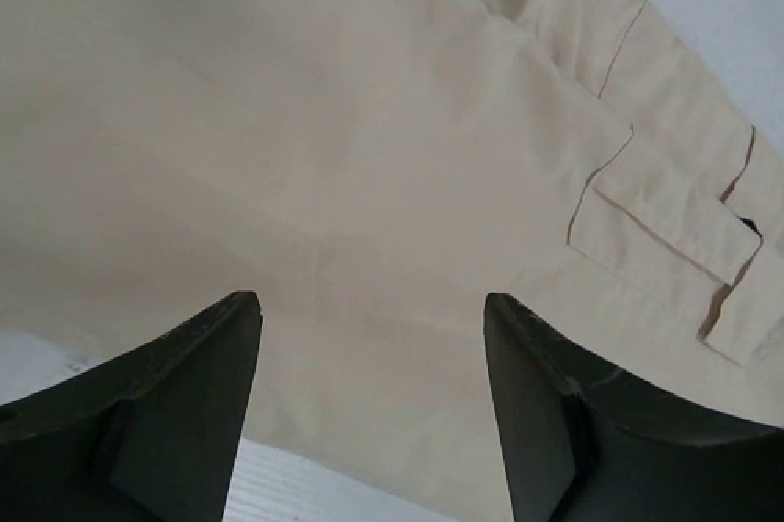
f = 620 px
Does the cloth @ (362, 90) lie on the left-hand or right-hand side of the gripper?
left

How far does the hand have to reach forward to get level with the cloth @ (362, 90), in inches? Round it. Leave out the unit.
5

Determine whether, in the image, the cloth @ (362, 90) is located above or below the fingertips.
above

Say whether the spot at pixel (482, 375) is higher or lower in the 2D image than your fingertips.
lower

